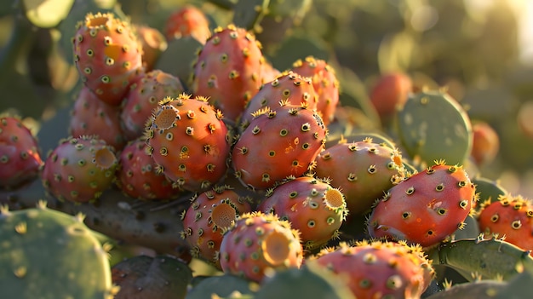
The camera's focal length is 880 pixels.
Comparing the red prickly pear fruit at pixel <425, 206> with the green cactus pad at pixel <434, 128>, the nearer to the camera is the red prickly pear fruit.
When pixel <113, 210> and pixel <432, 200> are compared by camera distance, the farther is pixel <113, 210>.
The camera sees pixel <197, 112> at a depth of 578 millimetres.
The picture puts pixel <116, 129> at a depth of 679 millimetres.
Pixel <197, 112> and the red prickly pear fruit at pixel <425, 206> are 161 millimetres apart.
